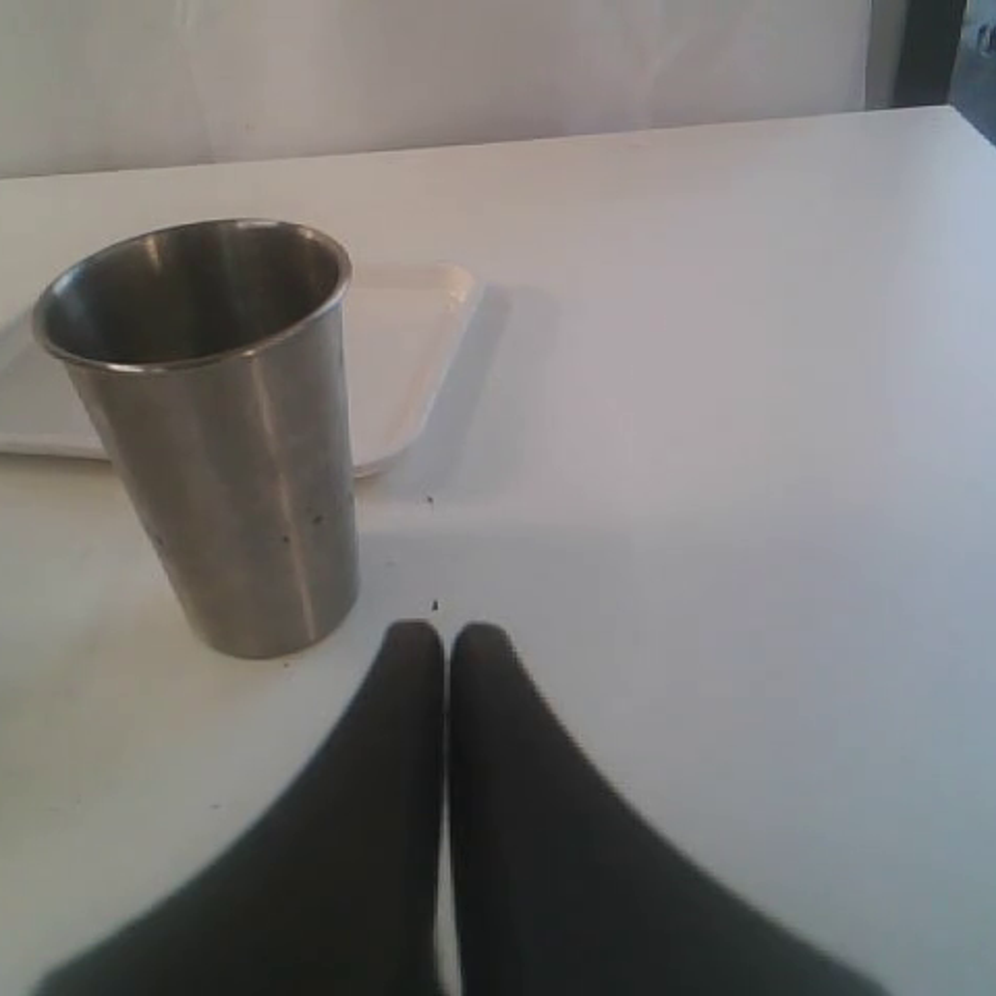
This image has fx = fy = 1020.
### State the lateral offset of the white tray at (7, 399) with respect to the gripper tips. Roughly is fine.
20 centimetres to the left

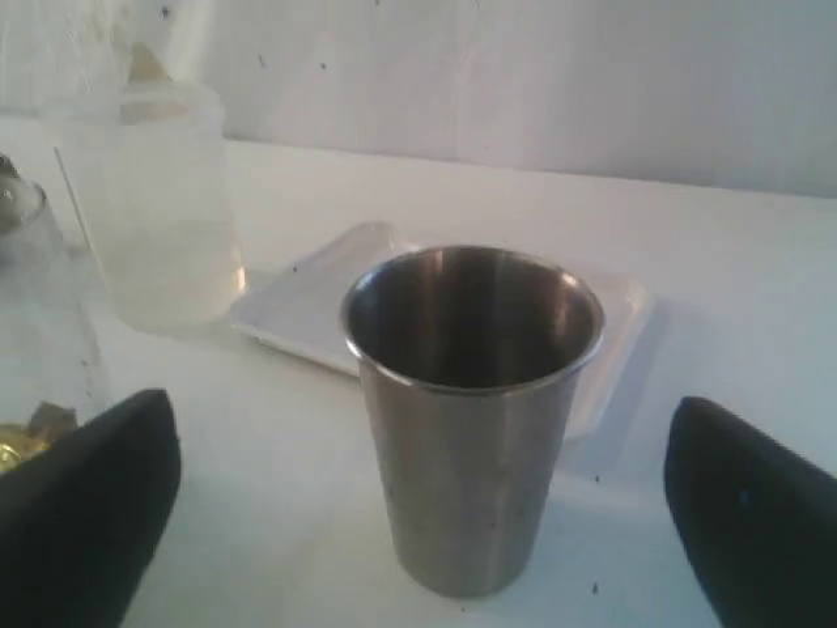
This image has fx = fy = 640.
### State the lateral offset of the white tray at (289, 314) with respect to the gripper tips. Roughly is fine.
9 centimetres to the left

